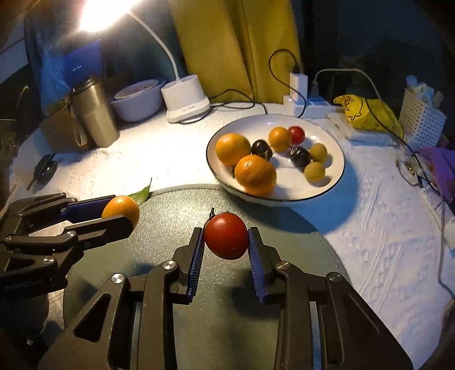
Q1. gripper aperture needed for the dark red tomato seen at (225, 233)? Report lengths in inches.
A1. roughly 1.3 inches

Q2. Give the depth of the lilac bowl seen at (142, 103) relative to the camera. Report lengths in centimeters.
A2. roughly 34.0 centimeters

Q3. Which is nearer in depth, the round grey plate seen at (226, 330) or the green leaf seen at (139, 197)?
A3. the round grey plate

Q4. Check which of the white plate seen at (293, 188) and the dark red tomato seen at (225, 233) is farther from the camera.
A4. the white plate

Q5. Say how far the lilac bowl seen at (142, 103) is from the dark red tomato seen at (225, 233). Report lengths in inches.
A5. roughly 14.7 inches

